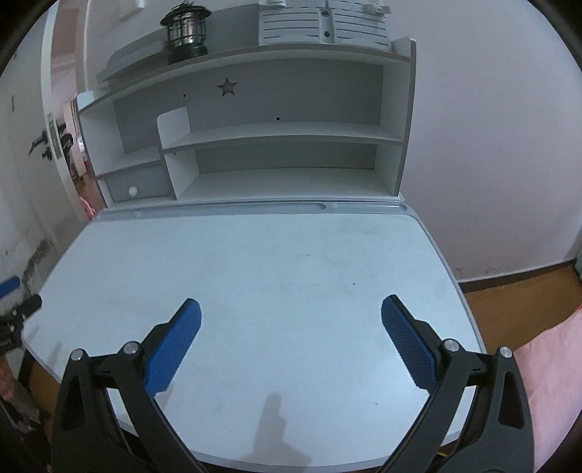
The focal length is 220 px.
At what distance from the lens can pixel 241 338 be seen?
0.21m

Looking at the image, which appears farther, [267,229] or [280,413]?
[267,229]

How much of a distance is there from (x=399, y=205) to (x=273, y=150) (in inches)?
12.57

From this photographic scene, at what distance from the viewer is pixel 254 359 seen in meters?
0.20

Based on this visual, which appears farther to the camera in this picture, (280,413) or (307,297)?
(307,297)

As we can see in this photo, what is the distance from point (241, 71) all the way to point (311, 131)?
9.18 inches

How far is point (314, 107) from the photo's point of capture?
446 mm

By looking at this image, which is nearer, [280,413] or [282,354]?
[280,413]

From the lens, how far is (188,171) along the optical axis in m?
0.49

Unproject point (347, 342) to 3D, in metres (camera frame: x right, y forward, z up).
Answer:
(0.056, 0.207, -0.106)

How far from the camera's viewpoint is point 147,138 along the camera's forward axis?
1.552 ft

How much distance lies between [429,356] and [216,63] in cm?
51.1

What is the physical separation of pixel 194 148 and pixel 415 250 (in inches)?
16.81

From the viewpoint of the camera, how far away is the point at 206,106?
1.436 feet

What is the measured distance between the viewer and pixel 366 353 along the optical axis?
7.71 inches

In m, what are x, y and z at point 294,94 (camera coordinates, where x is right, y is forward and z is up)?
(0.004, 0.426, 0.328)

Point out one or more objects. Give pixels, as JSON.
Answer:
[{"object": "black caged lantern", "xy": [185, 27]}, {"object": "wooden floor", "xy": [509, 302]}, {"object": "pink bed cover", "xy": [553, 381]}]

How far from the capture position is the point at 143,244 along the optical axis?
13.20 inches
